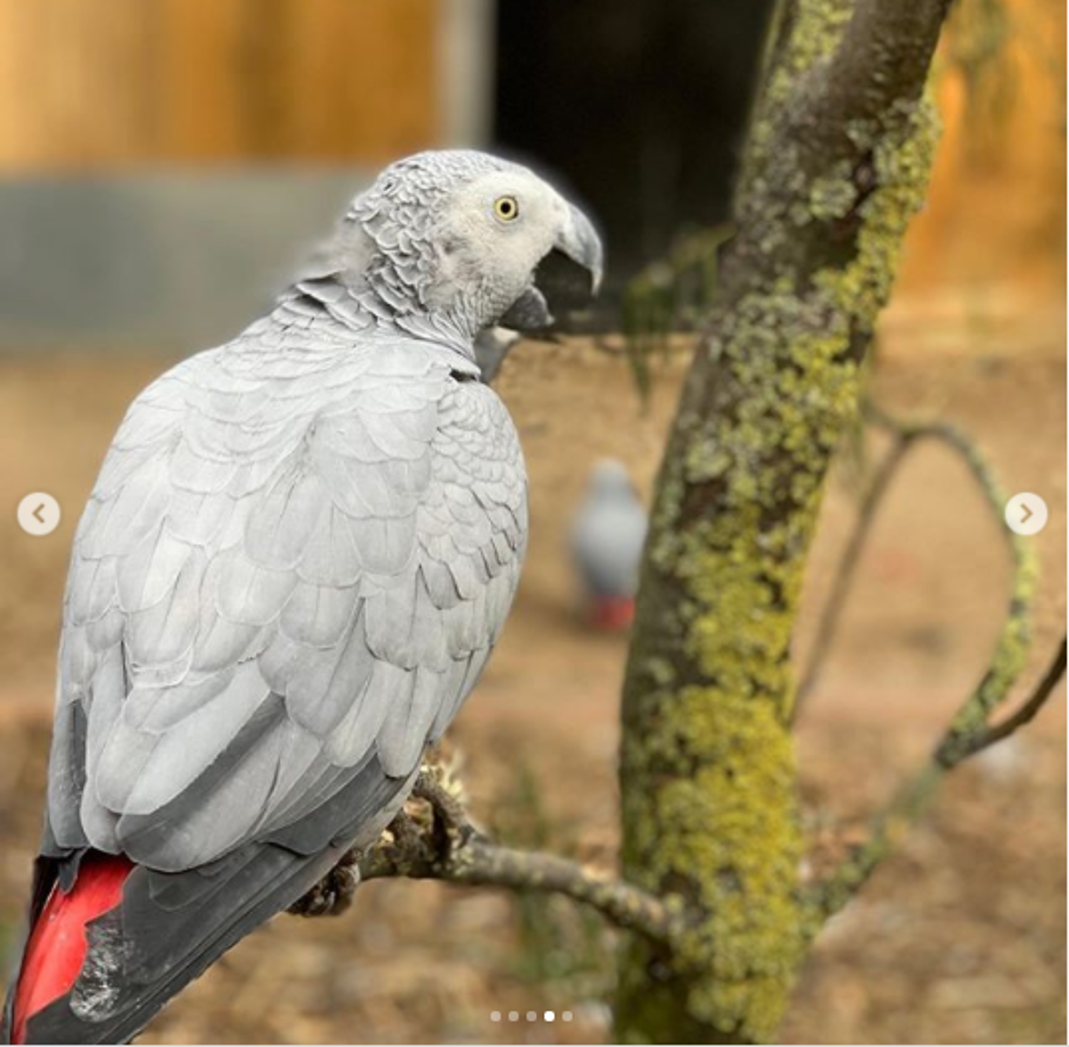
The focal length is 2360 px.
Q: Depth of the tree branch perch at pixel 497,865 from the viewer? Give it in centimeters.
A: ~62.4cm.
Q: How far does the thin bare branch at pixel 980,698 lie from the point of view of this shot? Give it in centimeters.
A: ~69.0cm.
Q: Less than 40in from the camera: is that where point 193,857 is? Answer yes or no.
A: Yes.
